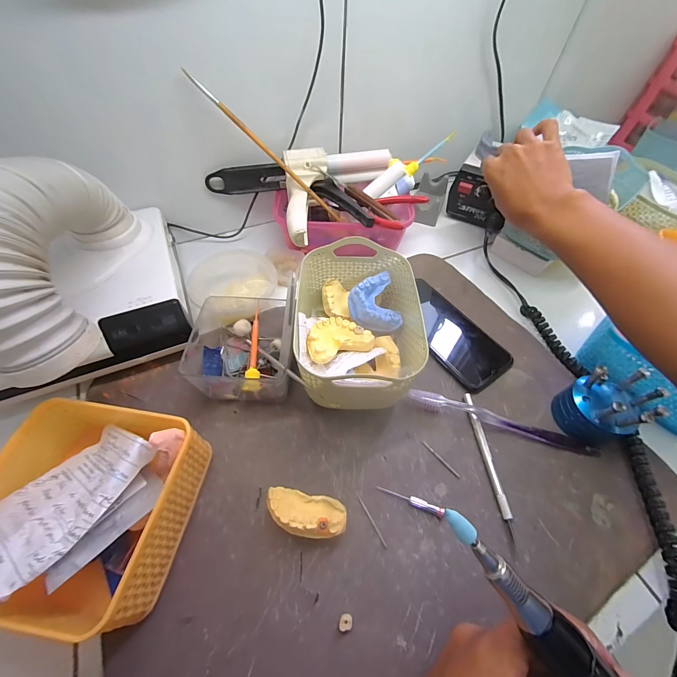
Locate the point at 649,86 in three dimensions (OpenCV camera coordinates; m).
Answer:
(0.651, -0.527, 0.644)

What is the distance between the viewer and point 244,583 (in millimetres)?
234

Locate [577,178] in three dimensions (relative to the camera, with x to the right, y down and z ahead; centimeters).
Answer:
(30.3, -20.3, 39.0)

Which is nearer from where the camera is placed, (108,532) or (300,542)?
(108,532)

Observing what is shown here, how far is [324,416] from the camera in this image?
31.5 cm

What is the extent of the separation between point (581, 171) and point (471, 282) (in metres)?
0.180

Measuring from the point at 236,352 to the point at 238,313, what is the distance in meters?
0.044

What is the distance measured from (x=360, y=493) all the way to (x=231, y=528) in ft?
0.365

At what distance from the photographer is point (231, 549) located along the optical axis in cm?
24.6

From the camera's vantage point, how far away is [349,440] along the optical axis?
0.301m

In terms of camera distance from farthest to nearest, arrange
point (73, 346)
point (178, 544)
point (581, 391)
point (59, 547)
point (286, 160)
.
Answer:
1. point (286, 160)
2. point (581, 391)
3. point (178, 544)
4. point (73, 346)
5. point (59, 547)

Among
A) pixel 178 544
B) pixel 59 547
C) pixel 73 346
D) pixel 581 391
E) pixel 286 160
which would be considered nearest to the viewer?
pixel 59 547

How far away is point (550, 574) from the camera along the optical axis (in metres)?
0.245

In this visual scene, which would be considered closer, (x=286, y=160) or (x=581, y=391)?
(x=581, y=391)

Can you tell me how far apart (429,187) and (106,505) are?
606 millimetres

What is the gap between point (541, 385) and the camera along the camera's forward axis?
0.347 meters

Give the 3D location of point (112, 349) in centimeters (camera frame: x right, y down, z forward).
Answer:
(-22.0, 1.0, 29.9)

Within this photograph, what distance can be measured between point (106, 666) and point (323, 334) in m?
0.289

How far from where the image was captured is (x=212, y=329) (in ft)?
1.156

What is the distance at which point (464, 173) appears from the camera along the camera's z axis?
472 millimetres

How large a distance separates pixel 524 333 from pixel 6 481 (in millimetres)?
518

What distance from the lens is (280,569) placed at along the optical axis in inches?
9.50

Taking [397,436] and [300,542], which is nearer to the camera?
[300,542]
